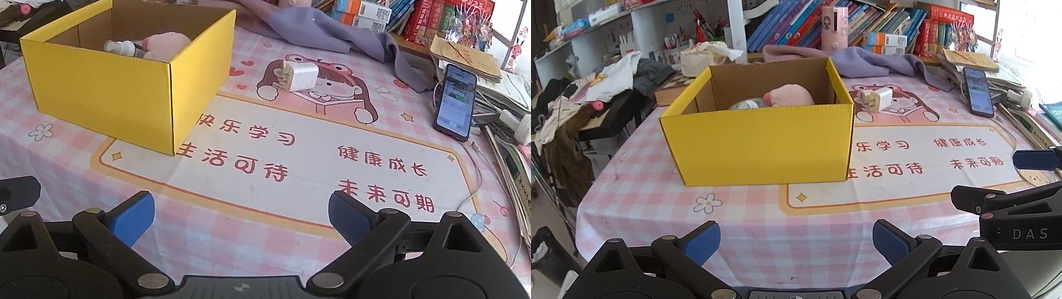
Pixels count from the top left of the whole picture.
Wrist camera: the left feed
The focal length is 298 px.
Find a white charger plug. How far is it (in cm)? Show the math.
Pixel: (299, 75)
Edges: (294, 91), (297, 62)
Apparent span = √((297 - 294)² + (91 - 62)²) = 29 px
Real span ≈ 4.9 cm
Distance = focal length · real span / apparent span = 298 · 4.9 / 29 = 50.4 cm
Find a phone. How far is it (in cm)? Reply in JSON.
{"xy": [456, 101], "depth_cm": 45.2}
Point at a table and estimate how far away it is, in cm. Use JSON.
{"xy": [289, 241], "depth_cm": 26.8}
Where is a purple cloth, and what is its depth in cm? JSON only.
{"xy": [313, 25], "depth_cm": 63.4}
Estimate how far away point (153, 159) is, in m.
0.333
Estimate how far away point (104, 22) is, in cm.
47.5
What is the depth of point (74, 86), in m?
0.319
